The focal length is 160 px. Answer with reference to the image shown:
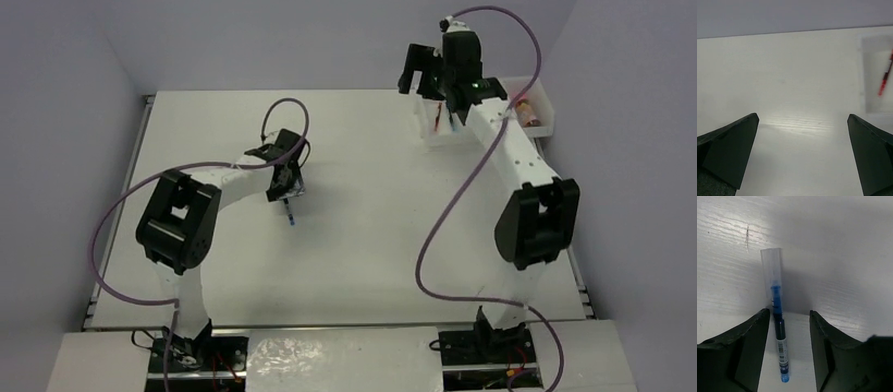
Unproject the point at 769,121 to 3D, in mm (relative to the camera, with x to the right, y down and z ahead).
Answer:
(-67, 61, 428)

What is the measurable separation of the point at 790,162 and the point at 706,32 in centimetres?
45.7

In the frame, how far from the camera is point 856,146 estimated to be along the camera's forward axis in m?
0.12

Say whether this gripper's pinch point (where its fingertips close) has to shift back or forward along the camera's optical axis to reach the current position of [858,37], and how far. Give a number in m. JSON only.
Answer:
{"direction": "forward", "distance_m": 0.154}

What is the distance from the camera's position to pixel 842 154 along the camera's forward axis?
0.35m

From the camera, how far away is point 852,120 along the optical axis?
0.13m

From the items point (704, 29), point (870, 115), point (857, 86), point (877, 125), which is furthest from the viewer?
point (704, 29)

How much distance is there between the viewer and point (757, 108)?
44.6cm

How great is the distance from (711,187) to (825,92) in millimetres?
328

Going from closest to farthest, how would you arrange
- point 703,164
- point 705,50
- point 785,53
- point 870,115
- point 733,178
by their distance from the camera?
1. point 703,164
2. point 733,178
3. point 870,115
4. point 785,53
5. point 705,50

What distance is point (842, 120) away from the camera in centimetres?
36.3

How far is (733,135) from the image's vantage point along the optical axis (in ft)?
0.35

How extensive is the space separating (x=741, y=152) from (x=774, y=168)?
315 mm

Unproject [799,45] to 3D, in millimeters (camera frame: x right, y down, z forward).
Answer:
(11, -142, 430)

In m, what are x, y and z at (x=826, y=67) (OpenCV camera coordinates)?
(0.078, -0.076, 0.395)

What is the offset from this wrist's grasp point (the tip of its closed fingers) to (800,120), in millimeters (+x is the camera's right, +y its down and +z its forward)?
(8, 37, 249)

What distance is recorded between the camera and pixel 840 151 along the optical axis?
0.35 metres

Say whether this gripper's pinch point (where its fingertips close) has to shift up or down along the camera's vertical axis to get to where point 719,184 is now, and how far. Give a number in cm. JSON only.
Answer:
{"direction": "down", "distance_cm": 3.0}

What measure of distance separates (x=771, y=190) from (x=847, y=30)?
439 millimetres

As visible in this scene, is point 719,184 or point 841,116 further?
point 841,116

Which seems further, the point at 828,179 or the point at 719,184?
the point at 828,179

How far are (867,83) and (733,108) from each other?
0.37m

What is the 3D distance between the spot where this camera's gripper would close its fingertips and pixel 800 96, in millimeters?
259

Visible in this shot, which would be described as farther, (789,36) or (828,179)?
(789,36)

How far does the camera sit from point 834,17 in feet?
1.17

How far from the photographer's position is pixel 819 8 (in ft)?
1.10

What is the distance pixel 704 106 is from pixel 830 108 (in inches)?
15.27
